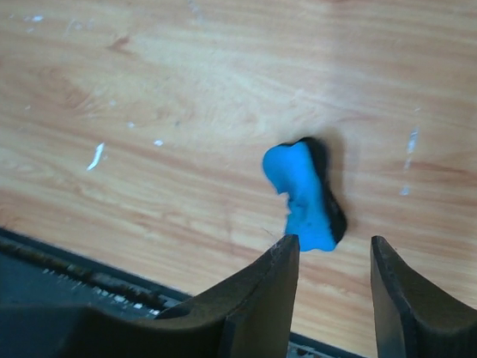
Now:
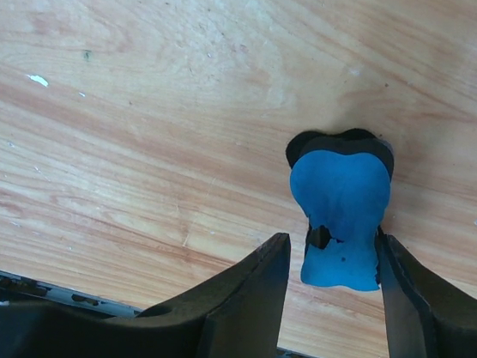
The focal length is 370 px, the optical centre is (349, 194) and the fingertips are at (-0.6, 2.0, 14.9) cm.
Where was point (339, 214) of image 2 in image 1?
[295, 188]
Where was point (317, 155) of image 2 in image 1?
[275, 151]
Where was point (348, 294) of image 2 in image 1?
[336, 272]
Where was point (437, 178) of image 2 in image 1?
[363, 162]
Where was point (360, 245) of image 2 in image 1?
[314, 210]
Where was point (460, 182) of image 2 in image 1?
[378, 162]
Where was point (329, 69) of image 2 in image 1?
[283, 105]
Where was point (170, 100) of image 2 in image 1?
[213, 140]
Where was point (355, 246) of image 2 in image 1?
[312, 211]
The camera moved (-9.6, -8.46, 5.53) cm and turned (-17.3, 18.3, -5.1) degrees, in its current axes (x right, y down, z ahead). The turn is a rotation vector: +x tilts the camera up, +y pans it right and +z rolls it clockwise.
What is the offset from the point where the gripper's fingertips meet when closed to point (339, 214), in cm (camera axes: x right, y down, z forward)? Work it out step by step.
In image 1: (295, 188)
Lens distortion: small
With the camera's turn undone = (295, 188) rotated by (17.3, -18.3, 5.1) degrees = (162, 52)
Disparity in x = 162 − 339 = -177 px
Pixels from centre = 162 − 349 = -187 px
Depth = (focal length × move right − pixels from centre × move ahead) / disparity = (370 × (-9.6) − (-187) × 5.53) / (-177) = (-3552 − (-1034.11)) / (-177) = -2517.89 / (-177) = 14.2 cm
Right of the camera = (x − centre x) × depth / focal length = (339 − 349) × 14.2 / 370 = -0.4 cm
Down from the camera = (y − centre y) × depth / focal length = (214 − 194) × 14.2 / 370 = 0.8 cm
Offset = (right, down, depth) − fingertips = (-0.4, 0.8, 14.2) − (-0.6, 2.0, 14.9) = (0.2, -1.2, -0.7) cm
If I closed now, would that point be between the fingertips? maybe
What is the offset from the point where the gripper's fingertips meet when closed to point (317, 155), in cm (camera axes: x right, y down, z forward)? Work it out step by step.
In image 1: (275, 151)
Lens distortion: small
With the camera's turn undone = (275, 151) rotated by (17.3, -18.3, 5.1) degrees = (134, 0)
Disparity in x = 134 − 317 = -183 px
Pixels from centre = 134 − 349 = -215 px
Depth = (focal length × move right − pixels from centre × move ahead) / disparity = (370 × (-9.6) − (-215) × 5.53) / (-183) = (-3552 − (-1188.95)) / (-183) = -2363.05 / (-183) = 12.9 cm
Right of the camera = (x − centre x) × depth / focal length = (317 − 349) × 12.9 / 370 = -1.1 cm
Down from the camera = (y − centre y) × depth / focal length = (155 − 194) × 12.9 / 370 = -1.4 cm
Offset = (right, down, depth) − fingertips = (-1.1, -1.4, 12.9) − (-0.6, 2.0, 14.9) = (-0.5, -3.4, -2.0) cm
If I closed now, would that point be between the fingertips? no
